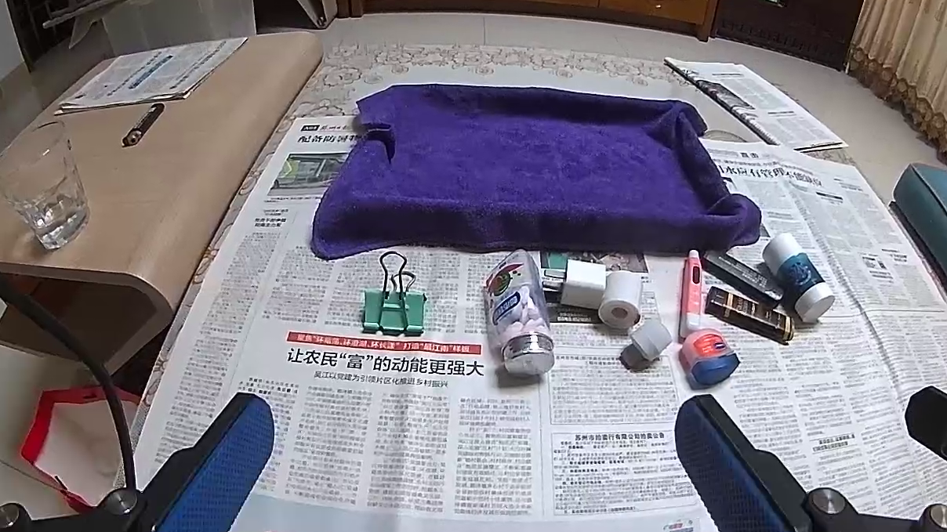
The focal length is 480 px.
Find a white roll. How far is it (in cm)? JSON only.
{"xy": [618, 300], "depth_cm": 31.7}
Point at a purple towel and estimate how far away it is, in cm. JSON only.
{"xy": [520, 178], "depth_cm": 44.4}
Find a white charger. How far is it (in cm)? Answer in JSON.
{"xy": [582, 282], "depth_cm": 32.9}
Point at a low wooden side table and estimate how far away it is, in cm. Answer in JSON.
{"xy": [171, 157], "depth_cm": 39.8}
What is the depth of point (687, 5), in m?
1.957
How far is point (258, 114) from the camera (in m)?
0.481
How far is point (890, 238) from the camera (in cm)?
42.2
